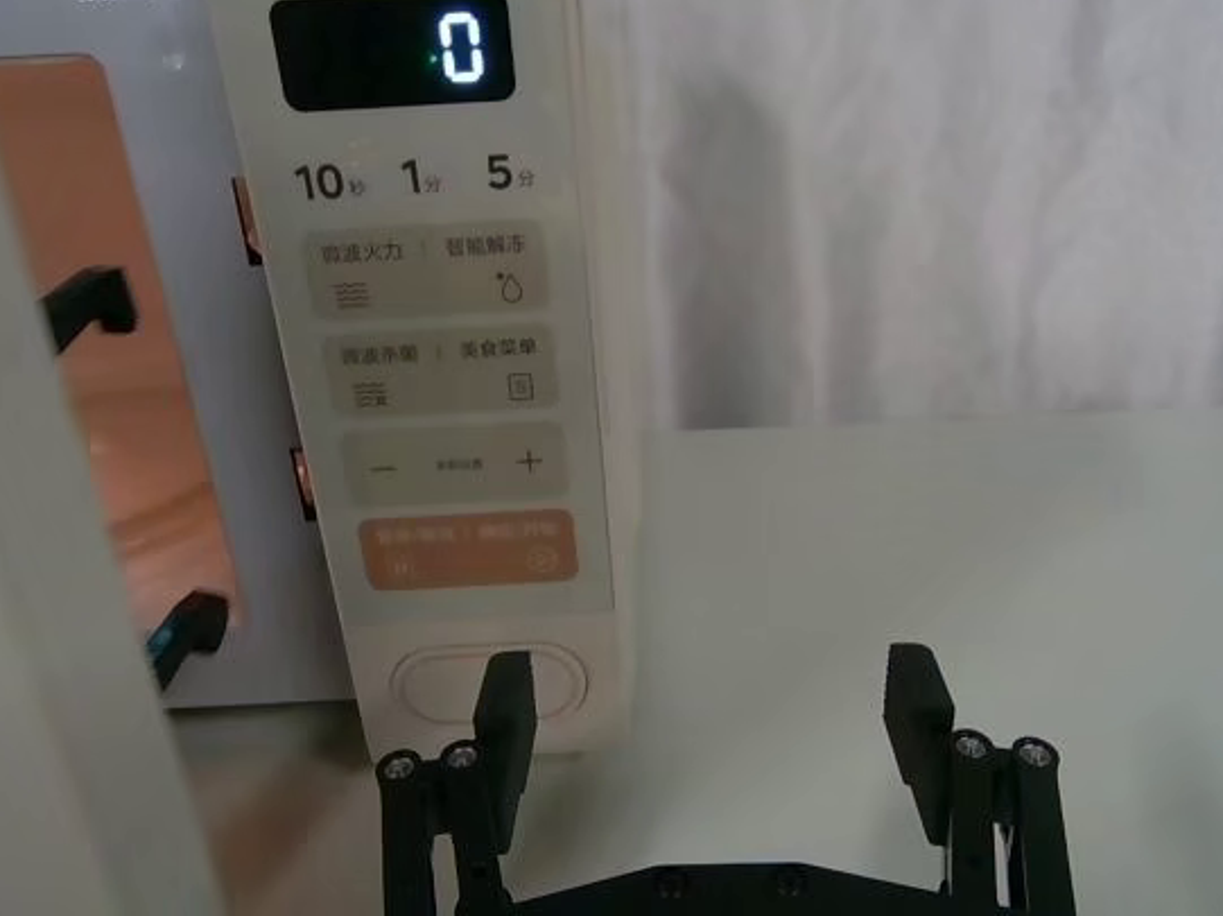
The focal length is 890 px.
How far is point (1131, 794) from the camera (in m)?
0.27
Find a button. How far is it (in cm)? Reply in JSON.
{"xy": [435, 679], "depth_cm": 26.2}
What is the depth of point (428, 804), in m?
0.14
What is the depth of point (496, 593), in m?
0.25
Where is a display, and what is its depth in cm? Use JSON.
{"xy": [380, 50], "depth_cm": 19.9}
